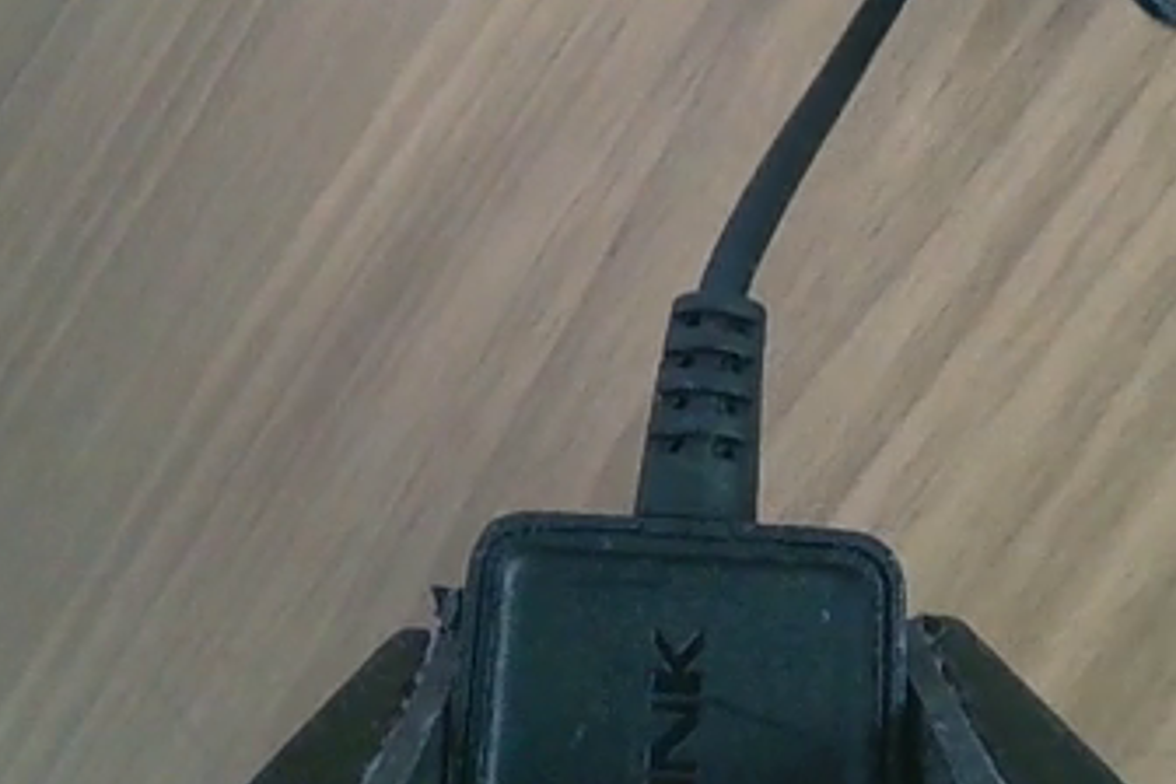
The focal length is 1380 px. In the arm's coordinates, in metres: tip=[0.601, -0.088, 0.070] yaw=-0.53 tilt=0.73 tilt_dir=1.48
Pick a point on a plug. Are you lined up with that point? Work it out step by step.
Plug: at (673, 743)
Spot straight below the gripper: (677, 706)
Error right in the picture ≈ 0.007 m
Error up in the picture ≈ 0.000 m
Picture right, in the arm's axes = (cos(yaw), sin(yaw)) = (cos(-0.53), sin(-0.53)) = (0.863, -0.506)
Picture up, in the arm's axes = (-sin(yaw), cos(yaw)) = (0.506, 0.863)
Move = error right * picture right + error up * picture up = 0.007 * (0.863, -0.506) + 0.000 * (0.506, 0.863) = (0.006, -0.004) m
New position = tip + move = (0.601, -0.088) + (0.006, -0.004) = (0.607, -0.092) m
Distance to move = sqrt(0.006^2 + (-0.004)^2) = 0.007 m
Lined up (within 0.02 m)? 0.007 < 0.02, so yes
